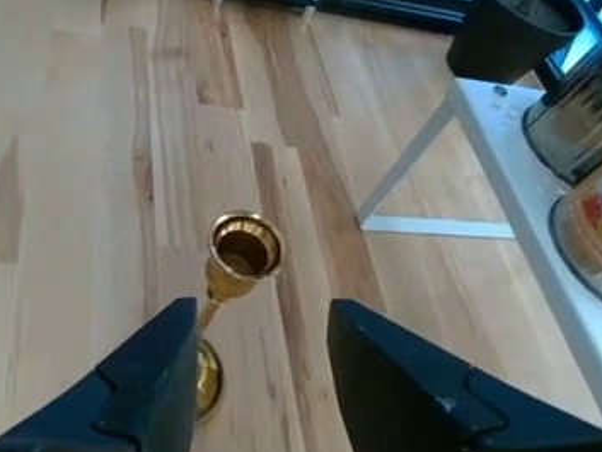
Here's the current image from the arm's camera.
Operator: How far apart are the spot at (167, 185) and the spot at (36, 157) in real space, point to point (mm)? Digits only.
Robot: 102
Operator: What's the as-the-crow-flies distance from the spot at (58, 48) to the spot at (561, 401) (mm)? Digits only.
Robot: 506
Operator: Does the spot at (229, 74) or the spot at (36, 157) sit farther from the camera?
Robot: spot at (229, 74)
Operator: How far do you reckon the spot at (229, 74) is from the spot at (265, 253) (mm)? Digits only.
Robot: 342
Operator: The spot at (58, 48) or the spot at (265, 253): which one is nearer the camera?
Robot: spot at (265, 253)
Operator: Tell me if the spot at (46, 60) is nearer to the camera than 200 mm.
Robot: no
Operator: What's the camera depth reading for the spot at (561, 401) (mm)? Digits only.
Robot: 453
